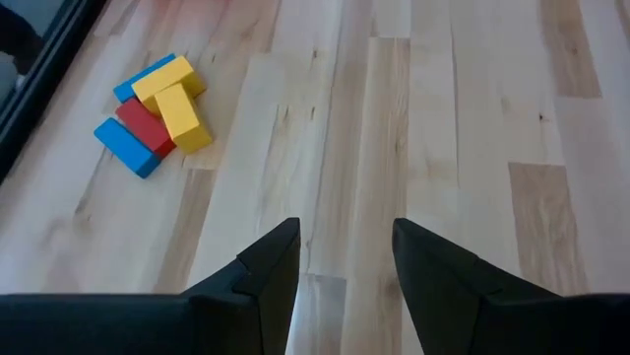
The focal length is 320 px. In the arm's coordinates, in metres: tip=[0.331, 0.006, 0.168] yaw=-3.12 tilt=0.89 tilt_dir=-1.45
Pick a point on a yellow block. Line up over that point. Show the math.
Yellow block: at (191, 137)
Going straight down, the gripper lands at: (357, 310)
Offset right in the image ≈ -0.147 m
Offset up in the image ≈ 0.151 m
Image right, in the arm's axes = (cos(yaw), sin(yaw)) = (cos(-3.12), sin(-3.12)) = (-1.000, -0.022)
Image up, in the arm's axes = (-sin(yaw), cos(yaw)) = (0.022, -1.000)
Move = offset right * image right + offset up * image up = -0.147 * (-1.000, -0.022) + 0.151 * (0.022, -1.000) = (0.150, -0.148) m
Target = tip + move = (0.331, 0.006) + (0.150, -0.148) = (0.481, -0.142) m
Length of the move = sqrt(0.150^2 + (-0.148)^2) = 0.211 m
Lined up already (within 0.02 m)? 0.211 >= 0.02, so no
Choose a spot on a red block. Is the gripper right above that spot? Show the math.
Red block: at (145, 124)
Going straight down, the gripper lands at: (357, 310)
Offset right in the image ≈ -0.201 m
Offset up in the image ≈ 0.173 m
Image right, in the arm's axes = (cos(yaw), sin(yaw)) = (cos(-3.12), sin(-3.12)) = (-1.000, -0.022)
Image up, in the arm's axes = (-sin(yaw), cos(yaw)) = (0.022, -1.000)
Move = offset right * image right + offset up * image up = -0.201 * (-1.000, -0.022) + 0.173 * (0.022, -1.000) = (0.205, -0.169) m
Target = tip + move = (0.331, 0.006) + (0.205, -0.169) = (0.536, -0.163) m
Length of the move = sqrt(0.205^2 + (-0.169)^2) = 0.266 m
Lined up (within 0.02 m)? 0.266 >= 0.02, so no
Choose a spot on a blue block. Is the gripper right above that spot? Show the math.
Blue block: at (134, 154)
Going straight down, the gripper lands at: (357, 310)
Offset right in the image ≈ -0.205 m
Offset up in the image ≈ 0.139 m
Image right, in the arm's axes = (cos(yaw), sin(yaw)) = (cos(-3.12), sin(-3.12)) = (-1.000, -0.022)
Image up, in the arm's axes = (-sin(yaw), cos(yaw)) = (0.022, -1.000)
Move = offset right * image right + offset up * image up = -0.205 * (-1.000, -0.022) + 0.139 * (0.022, -1.000) = (0.208, -0.134) m
Target = tip + move = (0.331, 0.006) + (0.208, -0.134) = (0.539, -0.128) m
Length of the move = sqrt(0.208^2 + (-0.134)^2) = 0.247 m
Lined up (within 0.02 m)? 0.247 >= 0.02, so no
